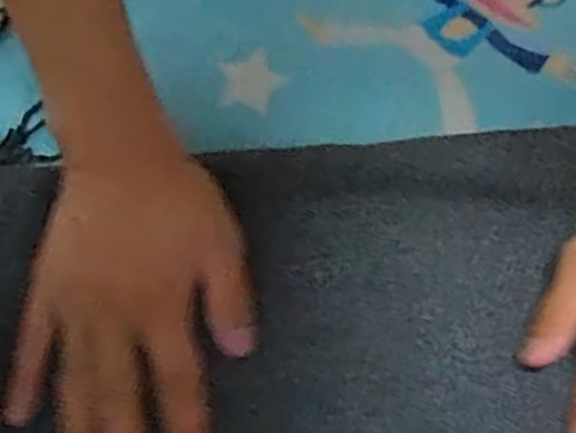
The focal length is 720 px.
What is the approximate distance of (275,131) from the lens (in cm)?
39.2

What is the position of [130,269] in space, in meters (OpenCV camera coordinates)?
(-0.070, 0.025, 0.339)

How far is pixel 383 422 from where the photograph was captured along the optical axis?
1.049 ft

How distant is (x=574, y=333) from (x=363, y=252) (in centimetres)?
10.6

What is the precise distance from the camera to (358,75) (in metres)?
0.41

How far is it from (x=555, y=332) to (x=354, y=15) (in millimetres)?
224

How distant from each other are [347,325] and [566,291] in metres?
0.10

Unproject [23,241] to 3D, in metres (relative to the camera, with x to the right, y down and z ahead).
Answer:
(-0.125, 0.014, 0.365)

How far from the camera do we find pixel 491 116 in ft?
1.27

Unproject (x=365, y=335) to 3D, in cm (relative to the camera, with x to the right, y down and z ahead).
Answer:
(3.7, 5.6, 33.5)

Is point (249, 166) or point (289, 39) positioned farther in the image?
point (289, 39)

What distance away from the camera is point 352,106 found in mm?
399

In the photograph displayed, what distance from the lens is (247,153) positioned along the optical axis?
38.6 centimetres

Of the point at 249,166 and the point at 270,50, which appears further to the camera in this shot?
the point at 270,50

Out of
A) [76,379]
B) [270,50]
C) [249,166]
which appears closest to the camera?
[76,379]

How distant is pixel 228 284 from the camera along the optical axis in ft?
1.14

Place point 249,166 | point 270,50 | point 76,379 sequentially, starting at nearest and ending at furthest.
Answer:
point 76,379 < point 249,166 < point 270,50

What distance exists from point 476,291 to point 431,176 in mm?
61

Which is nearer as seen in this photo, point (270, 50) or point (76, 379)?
point (76, 379)

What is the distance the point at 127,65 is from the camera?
0.34m

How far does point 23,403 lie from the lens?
343 mm

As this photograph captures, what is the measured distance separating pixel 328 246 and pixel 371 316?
0.04 meters

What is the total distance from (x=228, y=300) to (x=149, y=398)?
5.7 cm
